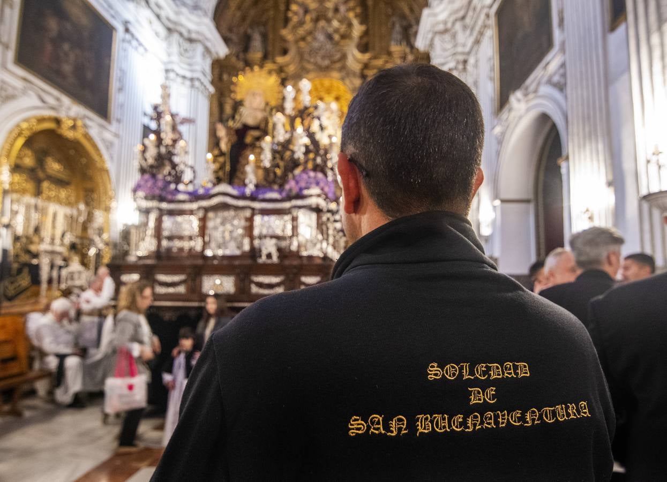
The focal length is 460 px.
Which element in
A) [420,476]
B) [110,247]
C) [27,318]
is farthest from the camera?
[110,247]

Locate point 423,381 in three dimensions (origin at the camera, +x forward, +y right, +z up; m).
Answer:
(0.78, 0.15, -0.24)

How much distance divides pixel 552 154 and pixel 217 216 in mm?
7497

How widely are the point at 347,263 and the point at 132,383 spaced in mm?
4523

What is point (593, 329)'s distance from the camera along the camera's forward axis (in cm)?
212

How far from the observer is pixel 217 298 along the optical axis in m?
5.83

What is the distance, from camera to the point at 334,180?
9.38 meters

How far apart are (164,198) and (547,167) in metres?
8.40

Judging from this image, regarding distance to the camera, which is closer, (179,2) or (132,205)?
(132,205)

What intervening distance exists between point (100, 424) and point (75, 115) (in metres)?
7.52

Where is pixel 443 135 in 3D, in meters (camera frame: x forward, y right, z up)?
(0.91, 0.22, 0.21)

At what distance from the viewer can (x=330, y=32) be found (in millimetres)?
18188

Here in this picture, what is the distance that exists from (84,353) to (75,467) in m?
2.99

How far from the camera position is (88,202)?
37.5ft

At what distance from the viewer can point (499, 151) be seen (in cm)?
1091

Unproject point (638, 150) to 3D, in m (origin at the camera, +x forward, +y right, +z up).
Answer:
(5.38, 3.59, 1.07)

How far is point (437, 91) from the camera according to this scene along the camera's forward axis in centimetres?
93

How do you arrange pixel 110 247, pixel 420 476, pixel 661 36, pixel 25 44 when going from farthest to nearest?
pixel 110 247 > pixel 25 44 > pixel 661 36 > pixel 420 476

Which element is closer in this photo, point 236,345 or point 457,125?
point 236,345

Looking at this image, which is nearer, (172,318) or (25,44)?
(172,318)

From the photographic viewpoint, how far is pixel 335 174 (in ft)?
29.9

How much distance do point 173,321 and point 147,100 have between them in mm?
9149

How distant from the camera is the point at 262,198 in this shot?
8289mm
